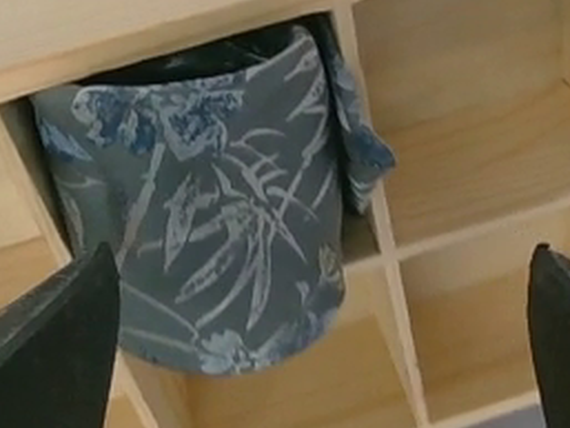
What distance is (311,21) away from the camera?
188 mm

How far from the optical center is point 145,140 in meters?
0.172

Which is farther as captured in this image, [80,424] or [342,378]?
[342,378]

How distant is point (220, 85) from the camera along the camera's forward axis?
0.553 ft

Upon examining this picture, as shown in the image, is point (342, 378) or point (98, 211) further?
point (342, 378)

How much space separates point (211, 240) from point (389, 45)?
0.311ft

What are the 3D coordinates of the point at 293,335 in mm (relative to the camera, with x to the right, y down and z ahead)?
(2, 27, 199)

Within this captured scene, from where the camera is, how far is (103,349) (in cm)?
14.4

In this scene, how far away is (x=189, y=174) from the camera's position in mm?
176

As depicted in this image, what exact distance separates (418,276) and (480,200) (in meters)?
0.061

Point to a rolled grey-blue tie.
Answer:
[216, 196]

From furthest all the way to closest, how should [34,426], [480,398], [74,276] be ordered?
1. [480,398]
2. [74,276]
3. [34,426]

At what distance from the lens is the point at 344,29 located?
0.184 meters

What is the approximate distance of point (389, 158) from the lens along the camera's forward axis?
197 mm

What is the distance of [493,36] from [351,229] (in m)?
0.075

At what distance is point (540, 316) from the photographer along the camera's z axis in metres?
0.143

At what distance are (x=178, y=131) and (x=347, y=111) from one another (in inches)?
1.56

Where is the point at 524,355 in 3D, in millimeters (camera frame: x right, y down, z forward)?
(83, 49, 297)
